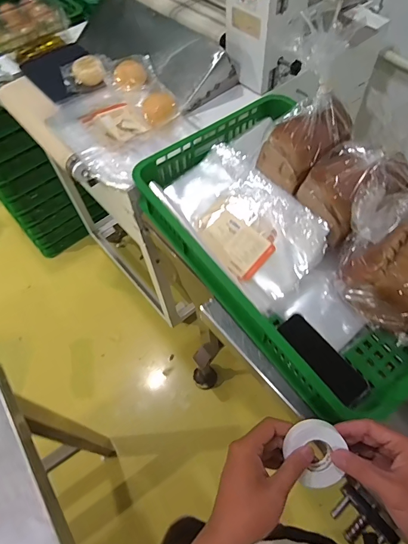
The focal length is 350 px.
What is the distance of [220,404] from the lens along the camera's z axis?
4.643ft

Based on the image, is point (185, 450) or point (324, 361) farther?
point (185, 450)

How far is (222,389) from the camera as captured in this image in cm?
143.5

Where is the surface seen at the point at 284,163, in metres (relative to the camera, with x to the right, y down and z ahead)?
(0.146, -0.198, 0.633)

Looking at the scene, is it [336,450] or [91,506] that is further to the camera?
[91,506]

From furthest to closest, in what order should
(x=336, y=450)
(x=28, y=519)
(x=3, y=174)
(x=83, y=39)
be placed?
(x=3, y=174), (x=83, y=39), (x=28, y=519), (x=336, y=450)

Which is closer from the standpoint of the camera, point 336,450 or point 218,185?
point 336,450

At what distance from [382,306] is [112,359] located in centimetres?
124.0

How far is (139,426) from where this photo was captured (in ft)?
4.598

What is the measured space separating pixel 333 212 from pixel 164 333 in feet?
3.731

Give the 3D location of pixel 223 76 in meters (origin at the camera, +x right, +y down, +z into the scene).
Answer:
(0.047, -0.470, 0.840)

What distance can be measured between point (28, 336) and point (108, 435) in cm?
60.0

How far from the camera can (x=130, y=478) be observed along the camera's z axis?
51.96 inches

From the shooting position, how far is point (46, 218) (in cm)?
164.1

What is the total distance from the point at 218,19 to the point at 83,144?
1.560ft

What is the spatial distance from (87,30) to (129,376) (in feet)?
4.109

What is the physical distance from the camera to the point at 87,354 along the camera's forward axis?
60.68 inches

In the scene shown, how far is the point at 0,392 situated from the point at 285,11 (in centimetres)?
96.6

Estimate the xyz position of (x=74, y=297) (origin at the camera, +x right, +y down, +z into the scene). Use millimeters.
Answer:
(-653, 128, 1763)

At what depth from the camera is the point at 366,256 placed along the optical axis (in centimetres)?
52.4

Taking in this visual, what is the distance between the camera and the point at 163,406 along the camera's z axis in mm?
1436

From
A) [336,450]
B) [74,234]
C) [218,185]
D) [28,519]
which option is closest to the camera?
[336,450]

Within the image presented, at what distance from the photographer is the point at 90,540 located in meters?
1.178
